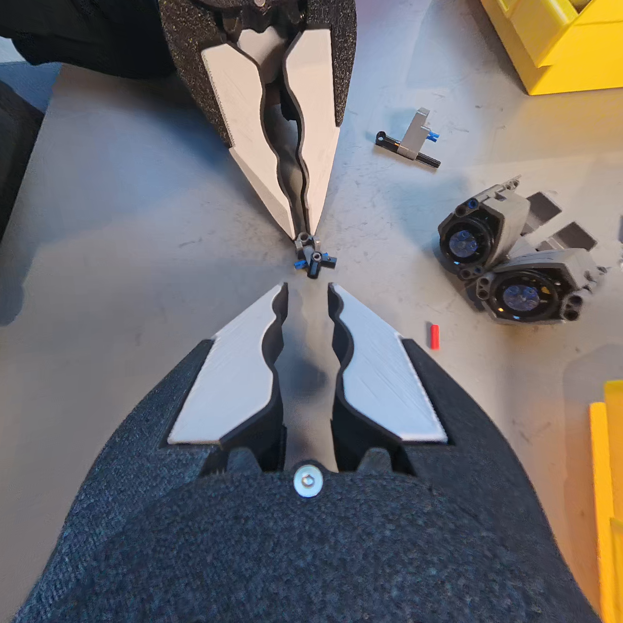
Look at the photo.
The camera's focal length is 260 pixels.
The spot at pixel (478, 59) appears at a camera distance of 9.6 in.
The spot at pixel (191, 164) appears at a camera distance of 8.0 in.
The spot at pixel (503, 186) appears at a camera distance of 6.5 in.
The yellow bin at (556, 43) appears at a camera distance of 7.3 in.
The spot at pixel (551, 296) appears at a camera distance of 5.3 in.
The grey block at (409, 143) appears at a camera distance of 7.9 in.
